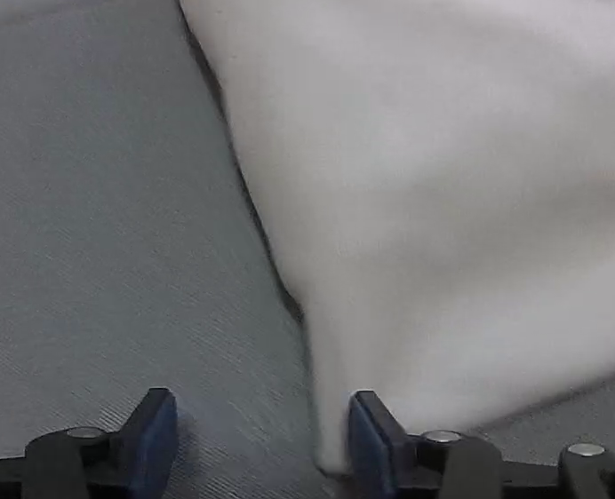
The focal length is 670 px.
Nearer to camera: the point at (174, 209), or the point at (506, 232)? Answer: the point at (506, 232)
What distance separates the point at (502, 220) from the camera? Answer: 7.4 in
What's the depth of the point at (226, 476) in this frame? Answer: 7.5 in
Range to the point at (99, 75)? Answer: 9.3 in
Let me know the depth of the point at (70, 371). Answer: 7.8 in
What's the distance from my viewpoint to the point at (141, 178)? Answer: 8.8 in
